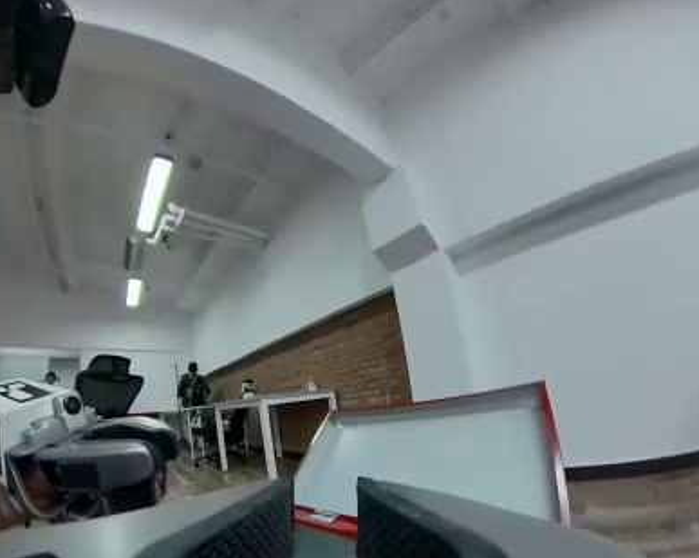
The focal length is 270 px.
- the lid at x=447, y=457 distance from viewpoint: 1 ft.
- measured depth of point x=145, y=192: 8 ft.
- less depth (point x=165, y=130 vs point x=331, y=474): Point x=331, y=474.
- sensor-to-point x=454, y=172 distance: 6 ft.
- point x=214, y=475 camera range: 7 ft.
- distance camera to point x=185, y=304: 18 ft.
